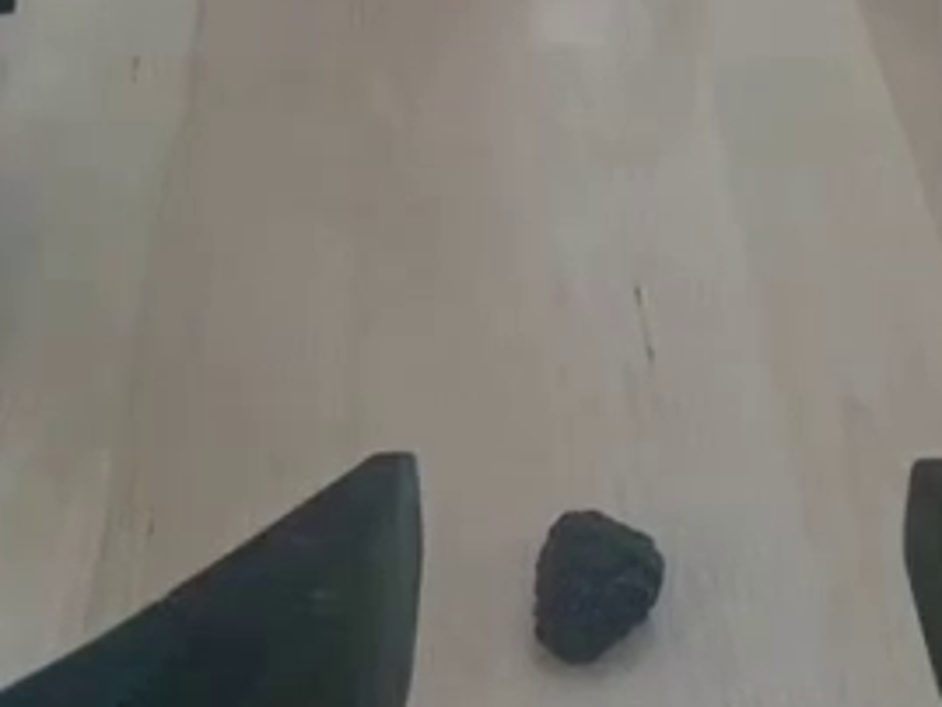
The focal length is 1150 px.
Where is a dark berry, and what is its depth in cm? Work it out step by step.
Pixel: (600, 589)
Edges: (558, 655), (623, 524)
Size in the image = √((623 - 558)² + (655 - 524)²) = 146 px
Real size ≈ 2.7 cm
Depth = focal length · real size / size in the image = 1150 · 2.7 / 146 = 21.3 cm
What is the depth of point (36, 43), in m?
0.310
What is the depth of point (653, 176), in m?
0.284
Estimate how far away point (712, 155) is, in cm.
28.8
